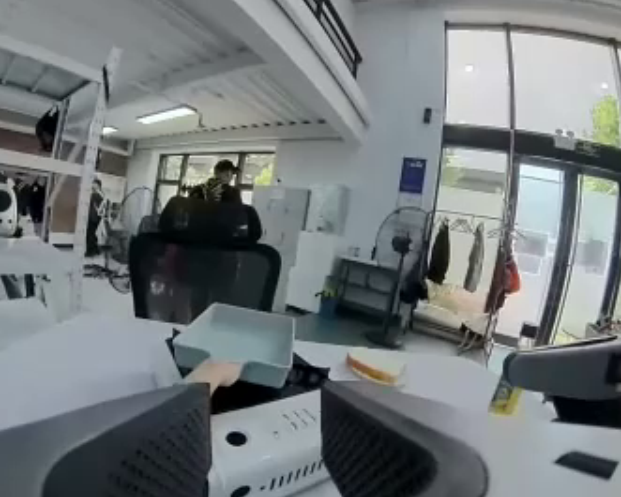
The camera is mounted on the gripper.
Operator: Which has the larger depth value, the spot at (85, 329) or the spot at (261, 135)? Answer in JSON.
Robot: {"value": "spot at (261, 135)"}
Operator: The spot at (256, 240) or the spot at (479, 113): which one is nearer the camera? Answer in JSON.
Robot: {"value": "spot at (256, 240)"}
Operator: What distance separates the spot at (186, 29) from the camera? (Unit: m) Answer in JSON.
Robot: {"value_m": 1.91}
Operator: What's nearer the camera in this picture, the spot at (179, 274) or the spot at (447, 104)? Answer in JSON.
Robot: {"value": "spot at (179, 274)"}
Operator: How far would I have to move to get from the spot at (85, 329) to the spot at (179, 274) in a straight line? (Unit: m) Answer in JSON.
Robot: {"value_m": 0.35}
